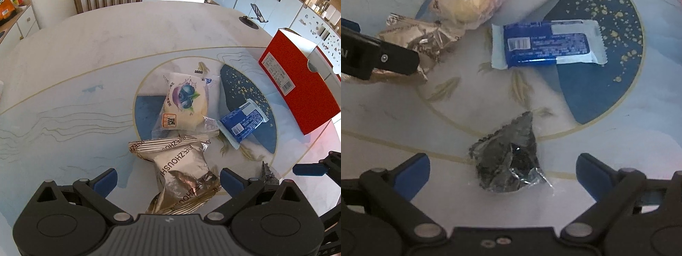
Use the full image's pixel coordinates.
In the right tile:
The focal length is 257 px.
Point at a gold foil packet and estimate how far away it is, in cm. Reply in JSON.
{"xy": [420, 41], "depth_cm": 20.7}
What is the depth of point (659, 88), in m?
0.199
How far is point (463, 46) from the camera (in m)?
0.245
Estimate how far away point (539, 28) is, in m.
0.223
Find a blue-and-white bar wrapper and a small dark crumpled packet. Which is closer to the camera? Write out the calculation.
Blue-and-white bar wrapper: at (547, 43), depth ≈ 21.5 cm
Small dark crumpled packet: at (506, 160), depth ≈ 16.4 cm
Compare the depths: 16.4 < 21.5
Closer: small dark crumpled packet
